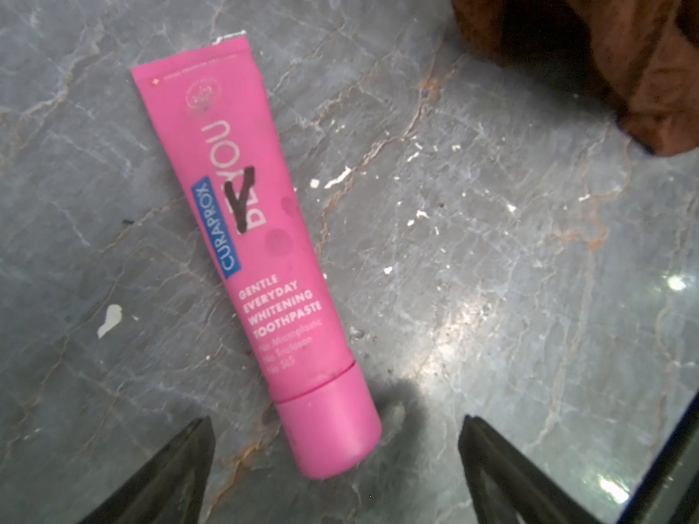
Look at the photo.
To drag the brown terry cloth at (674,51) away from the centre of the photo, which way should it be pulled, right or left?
Right.
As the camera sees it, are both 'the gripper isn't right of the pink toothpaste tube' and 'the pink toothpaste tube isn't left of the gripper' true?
No.
